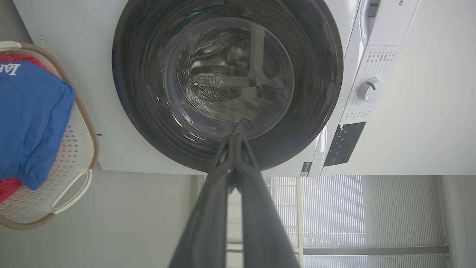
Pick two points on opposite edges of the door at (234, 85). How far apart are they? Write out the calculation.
Actual span ≈ 49.1 cm
Edges: (115, 85), (340, 85)
Apparent span = 340 - 115 = 225 px
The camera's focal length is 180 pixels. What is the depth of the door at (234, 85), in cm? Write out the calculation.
Distance = focal length × actual span / apparent span = 180 × 49.1 / 225 = 39.3 cm
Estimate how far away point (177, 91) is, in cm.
47.4
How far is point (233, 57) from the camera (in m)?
0.430
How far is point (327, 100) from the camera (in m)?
0.400
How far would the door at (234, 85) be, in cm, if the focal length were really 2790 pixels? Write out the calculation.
Distance = focal length × actual span / apparent span = 2790 × 49.1 / 225 = 608.8 cm
